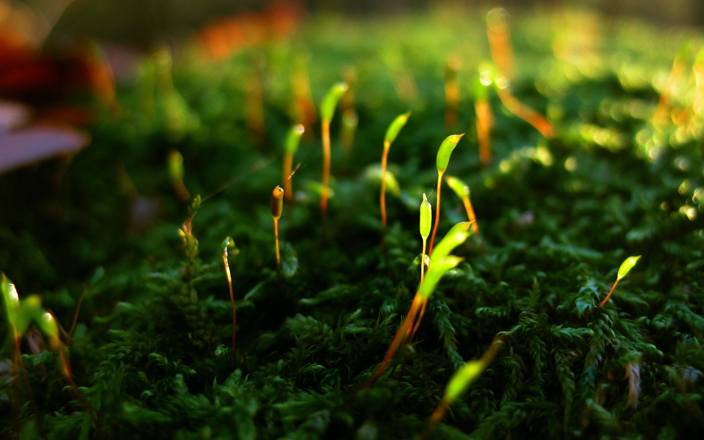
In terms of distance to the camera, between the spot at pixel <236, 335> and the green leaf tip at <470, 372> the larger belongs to the spot at pixel <236, 335>.
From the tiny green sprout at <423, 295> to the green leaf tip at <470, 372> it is 0.9 centimetres.
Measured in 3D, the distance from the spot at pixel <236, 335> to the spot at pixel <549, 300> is 3.5 centimetres.
